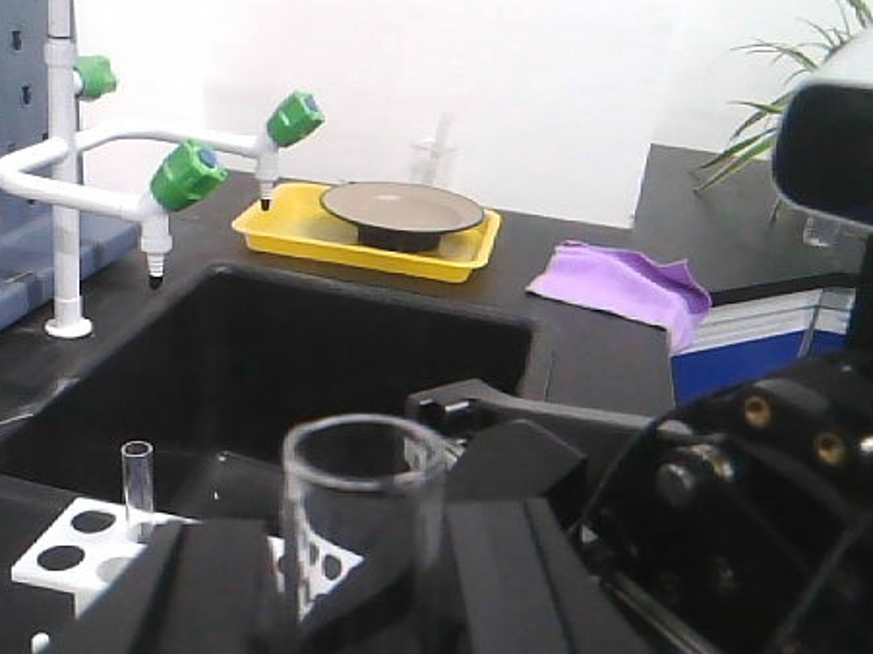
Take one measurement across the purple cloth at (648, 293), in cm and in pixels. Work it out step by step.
Actual span ≈ 20.5 cm
Edge pixels: (554, 254), (703, 316)
Apparent span = √((703 - 554)² + (316 - 254)²) = 161 px
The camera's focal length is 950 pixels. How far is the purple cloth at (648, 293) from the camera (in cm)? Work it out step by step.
Distance from the camera = focal length × actual span / apparent span = 950 × 20.5 / 161 = 121.0 cm
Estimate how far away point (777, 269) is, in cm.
132.8
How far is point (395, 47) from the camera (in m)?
1.447
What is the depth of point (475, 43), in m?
1.414
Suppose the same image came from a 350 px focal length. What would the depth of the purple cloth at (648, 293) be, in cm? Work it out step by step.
Distance from the camera = focal length × actual span / apparent span = 350 × 20.5 / 161 = 44.6 cm
